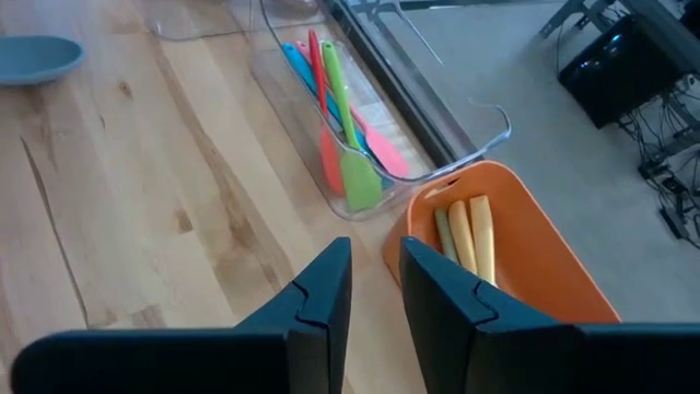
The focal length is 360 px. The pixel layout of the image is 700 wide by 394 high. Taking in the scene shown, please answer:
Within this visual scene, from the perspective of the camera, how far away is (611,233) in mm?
1866

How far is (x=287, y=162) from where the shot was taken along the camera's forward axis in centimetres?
35.4

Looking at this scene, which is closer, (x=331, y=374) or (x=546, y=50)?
(x=331, y=374)

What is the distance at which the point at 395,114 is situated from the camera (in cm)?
43.9

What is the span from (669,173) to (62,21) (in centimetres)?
302.2

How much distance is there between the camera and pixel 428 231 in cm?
36.7

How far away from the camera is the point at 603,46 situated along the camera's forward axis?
7.140ft

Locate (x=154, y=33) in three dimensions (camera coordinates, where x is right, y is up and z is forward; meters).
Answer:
(-0.201, 0.168, 0.368)

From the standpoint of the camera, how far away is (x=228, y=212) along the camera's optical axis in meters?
0.310

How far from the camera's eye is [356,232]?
13.60 inches

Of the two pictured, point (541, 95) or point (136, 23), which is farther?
point (541, 95)

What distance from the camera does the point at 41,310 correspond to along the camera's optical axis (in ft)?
0.769

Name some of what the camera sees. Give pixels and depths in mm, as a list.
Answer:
- orange bin (514, 252): 365 mm

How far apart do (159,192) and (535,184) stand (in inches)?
75.72

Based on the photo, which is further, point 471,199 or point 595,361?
point 471,199

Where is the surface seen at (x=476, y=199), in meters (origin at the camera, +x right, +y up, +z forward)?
(0.131, -0.006, 0.362)

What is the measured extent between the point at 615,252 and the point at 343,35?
1984mm

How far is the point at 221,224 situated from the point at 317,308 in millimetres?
260
